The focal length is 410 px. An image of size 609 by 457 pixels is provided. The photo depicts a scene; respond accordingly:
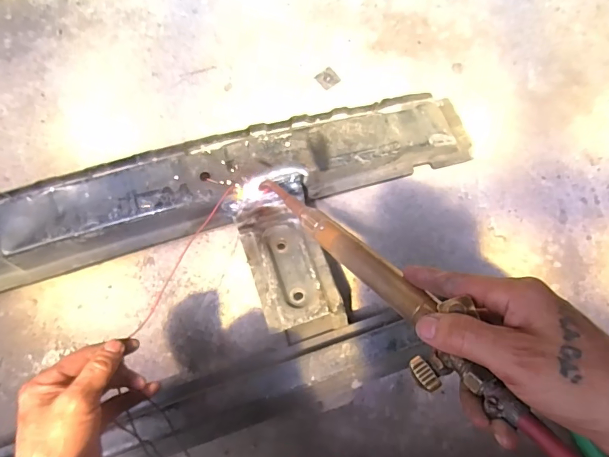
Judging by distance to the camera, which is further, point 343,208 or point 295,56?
point 295,56

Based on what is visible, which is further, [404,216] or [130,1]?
[130,1]

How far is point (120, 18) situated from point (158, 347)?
0.57 m

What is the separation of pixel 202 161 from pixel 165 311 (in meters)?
0.22

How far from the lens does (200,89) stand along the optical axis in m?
0.69

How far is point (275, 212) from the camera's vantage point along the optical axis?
529mm

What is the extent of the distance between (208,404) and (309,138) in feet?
1.15

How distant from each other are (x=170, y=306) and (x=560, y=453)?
480 mm

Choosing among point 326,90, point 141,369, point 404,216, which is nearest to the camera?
point 141,369

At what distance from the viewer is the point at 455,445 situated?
533 mm

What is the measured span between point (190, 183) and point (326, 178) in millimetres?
179

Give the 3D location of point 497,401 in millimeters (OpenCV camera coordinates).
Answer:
(116, 104, 246)

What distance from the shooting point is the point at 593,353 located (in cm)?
20.4

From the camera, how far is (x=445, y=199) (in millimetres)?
629

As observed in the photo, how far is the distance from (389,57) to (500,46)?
0.20 meters

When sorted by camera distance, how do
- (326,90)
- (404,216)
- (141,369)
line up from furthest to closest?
1. (326,90)
2. (404,216)
3. (141,369)

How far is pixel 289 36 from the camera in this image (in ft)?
2.33

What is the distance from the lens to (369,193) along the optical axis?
0.62 m

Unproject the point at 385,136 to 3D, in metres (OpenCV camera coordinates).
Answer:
(0.112, -0.128, 0.570)

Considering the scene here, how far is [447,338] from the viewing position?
24.2 centimetres

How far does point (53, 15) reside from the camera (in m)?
0.71

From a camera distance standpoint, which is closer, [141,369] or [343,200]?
[141,369]

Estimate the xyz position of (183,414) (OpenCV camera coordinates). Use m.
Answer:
(-0.133, 0.206, 0.452)
